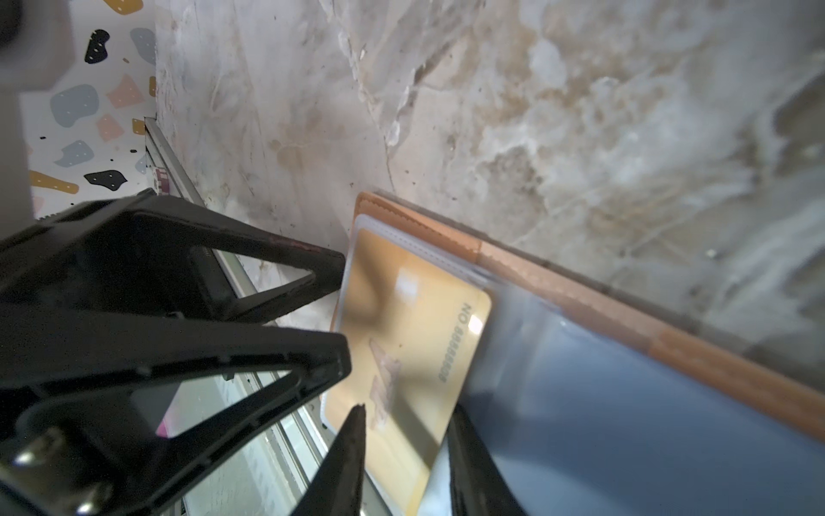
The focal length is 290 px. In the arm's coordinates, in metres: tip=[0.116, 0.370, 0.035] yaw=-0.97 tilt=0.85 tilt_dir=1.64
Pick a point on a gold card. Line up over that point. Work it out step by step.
Gold card: at (410, 314)
Spot straight below the gripper: (412, 416)
Gap right in the image ~ 0.000 m
Gap up in the image ~ 0.033 m
Image right, in the arm's axes = (cos(yaw), sin(yaw)) = (cos(-0.97), sin(-0.97)) = (0.565, -0.825)
Image up, in the arm's axes = (-sin(yaw), cos(yaw)) = (0.825, 0.565)
Move = gap right * image right + gap up * image up = 0.000 * (0.565, -0.825) + 0.033 * (0.825, 0.565) = (0.027, 0.019) m
New position = tip + move = (0.116, 0.370) + (0.027, 0.019) = (0.143, 0.389) m
Length of the move = sqrt(0.027**2 + 0.019**2) = 0.033 m
Lined up already (within 0.02 m)? 0.033 >= 0.02, so no
